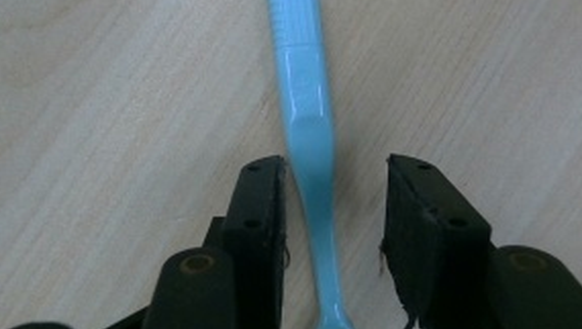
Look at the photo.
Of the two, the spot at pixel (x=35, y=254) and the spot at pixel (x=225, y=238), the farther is the spot at pixel (x=35, y=254).
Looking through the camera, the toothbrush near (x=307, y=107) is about 0.10 m away.
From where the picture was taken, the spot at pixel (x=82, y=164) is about 0.11 m away.
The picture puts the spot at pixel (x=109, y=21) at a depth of 0.11 m.
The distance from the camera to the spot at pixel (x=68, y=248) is 0.12 m.
